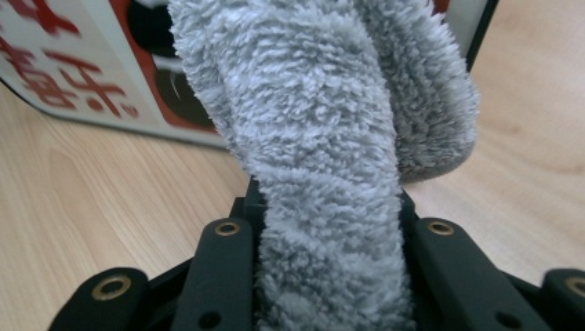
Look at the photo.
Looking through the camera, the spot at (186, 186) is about 7.7 in away.
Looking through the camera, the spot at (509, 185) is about 6.0 in away.
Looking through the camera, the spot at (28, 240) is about 8.3 in away.
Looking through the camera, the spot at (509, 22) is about 7.3 in away.
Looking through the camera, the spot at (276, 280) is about 2.6 in away.
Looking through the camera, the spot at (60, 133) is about 9.5 in away.
